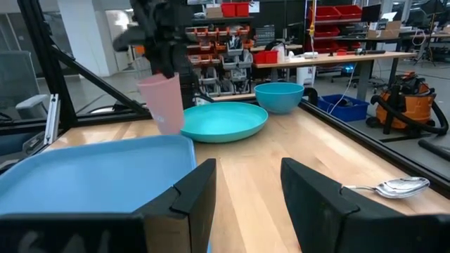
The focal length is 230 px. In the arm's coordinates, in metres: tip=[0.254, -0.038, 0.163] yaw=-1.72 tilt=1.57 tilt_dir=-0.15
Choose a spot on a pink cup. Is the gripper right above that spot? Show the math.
Pink cup: at (163, 103)
Where the gripper would land: below the picture
Gap right in the picture ≈ -0.135 m
Gap up in the picture ≈ 0.328 m
Picture right, in the arm's axes = (cos(yaw), sin(yaw)) = (cos(-1.72), sin(-1.72)) = (-0.149, -0.989)
Picture up, in the arm's axes = (-sin(yaw), cos(yaw)) = (0.989, -0.149)
Move = gap right × picture right + gap up × picture up = -0.135 × (-0.149, -0.989) + 0.328 × (0.989, -0.149) = (0.345, 0.085) m
Goal = tip + move = (0.254, -0.038) + (0.345, 0.085) = (0.599, 0.047) m
Distance to move = √(0.345² + 0.085²) = 0.355 m
Lined up (within 0.02 m)? 0.355 ≥ 0.02, so no
